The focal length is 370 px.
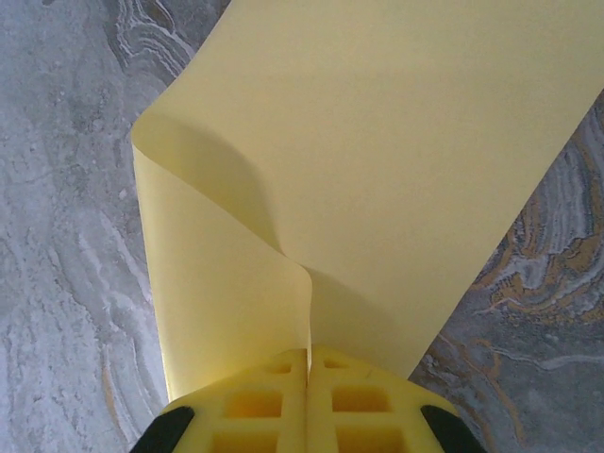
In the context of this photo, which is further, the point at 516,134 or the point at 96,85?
the point at 96,85

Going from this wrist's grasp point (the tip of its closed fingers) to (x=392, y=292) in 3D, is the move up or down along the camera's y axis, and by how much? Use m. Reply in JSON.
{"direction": "up", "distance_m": 0.019}

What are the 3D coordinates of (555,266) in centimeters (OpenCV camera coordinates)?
(6.0, 0.9, 8.7)

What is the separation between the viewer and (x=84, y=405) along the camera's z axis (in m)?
0.108

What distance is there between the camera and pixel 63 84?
0.118m

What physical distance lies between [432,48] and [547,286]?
0.065m

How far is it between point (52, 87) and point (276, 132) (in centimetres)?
7.9

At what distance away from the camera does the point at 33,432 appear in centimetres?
11.1

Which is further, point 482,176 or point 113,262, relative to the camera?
point 113,262

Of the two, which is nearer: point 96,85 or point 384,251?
point 384,251

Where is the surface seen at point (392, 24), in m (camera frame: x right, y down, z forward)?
(0.023, -0.053, 0.096)

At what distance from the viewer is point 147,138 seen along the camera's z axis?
110 mm

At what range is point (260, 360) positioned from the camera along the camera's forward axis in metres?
0.097

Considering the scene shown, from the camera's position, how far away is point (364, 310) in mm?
93

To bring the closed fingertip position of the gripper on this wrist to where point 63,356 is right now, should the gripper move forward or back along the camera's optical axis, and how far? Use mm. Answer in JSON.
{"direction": "forward", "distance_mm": 18}

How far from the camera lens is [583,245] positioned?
0.086 meters

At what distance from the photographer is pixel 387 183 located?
9.4 cm

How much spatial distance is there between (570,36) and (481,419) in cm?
9.3

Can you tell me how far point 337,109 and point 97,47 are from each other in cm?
8.2

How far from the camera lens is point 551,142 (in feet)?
0.289

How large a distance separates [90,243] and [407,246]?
0.306 feet

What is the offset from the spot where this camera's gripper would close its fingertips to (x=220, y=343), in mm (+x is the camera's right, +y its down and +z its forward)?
(-24, -4, 6)

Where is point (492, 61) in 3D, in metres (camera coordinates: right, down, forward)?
(0.046, -0.040, 0.089)

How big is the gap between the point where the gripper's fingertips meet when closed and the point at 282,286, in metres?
0.021

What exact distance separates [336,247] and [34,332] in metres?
0.098
